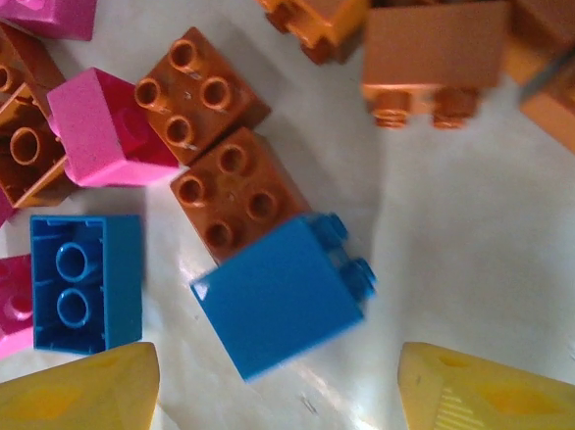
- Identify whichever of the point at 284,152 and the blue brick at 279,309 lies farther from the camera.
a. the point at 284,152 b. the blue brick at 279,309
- a.
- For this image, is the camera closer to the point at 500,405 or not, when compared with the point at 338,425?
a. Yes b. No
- a.
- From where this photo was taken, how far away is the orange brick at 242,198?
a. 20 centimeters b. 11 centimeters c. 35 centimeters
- b.
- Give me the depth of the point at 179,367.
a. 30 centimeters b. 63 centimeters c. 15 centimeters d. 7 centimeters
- c.
